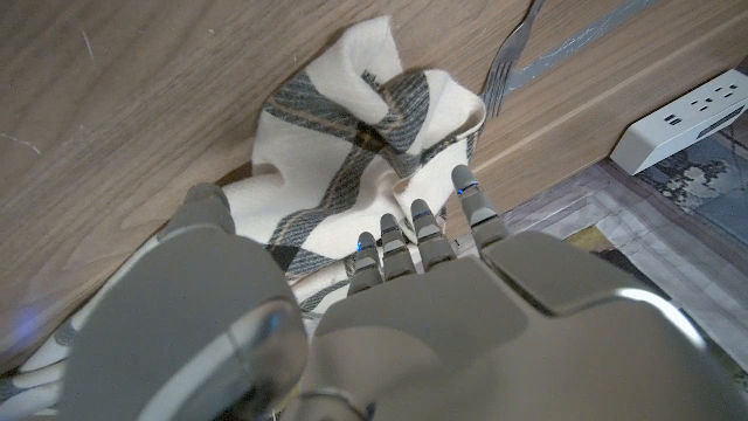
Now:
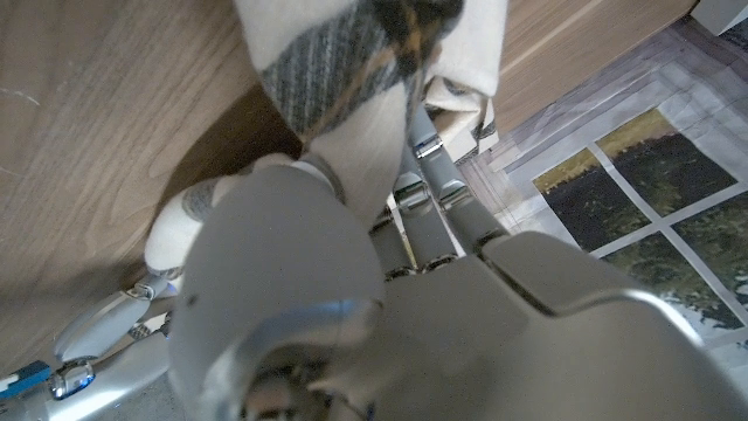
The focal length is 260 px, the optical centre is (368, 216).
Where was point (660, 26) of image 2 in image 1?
[589, 162]
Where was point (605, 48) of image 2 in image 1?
[547, 172]
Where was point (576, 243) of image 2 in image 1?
hidden
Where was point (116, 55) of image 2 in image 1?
[123, 126]
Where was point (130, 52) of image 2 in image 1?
[136, 125]
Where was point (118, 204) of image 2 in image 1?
[80, 250]
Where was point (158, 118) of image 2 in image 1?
[145, 178]
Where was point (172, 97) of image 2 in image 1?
[162, 163]
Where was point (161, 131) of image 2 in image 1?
[145, 189]
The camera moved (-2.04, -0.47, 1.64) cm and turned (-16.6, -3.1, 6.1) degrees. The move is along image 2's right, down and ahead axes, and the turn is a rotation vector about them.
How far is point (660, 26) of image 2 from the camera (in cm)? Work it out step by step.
In image 1: (589, 162)
Lens distortion: small, but non-square pixels can throw off triangulation
Depth by eye: about 34.3 cm
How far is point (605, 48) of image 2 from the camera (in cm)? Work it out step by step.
In image 1: (547, 172)
Lens distortion: small, but non-square pixels can throw off triangulation
Depth by eye: about 33.3 cm
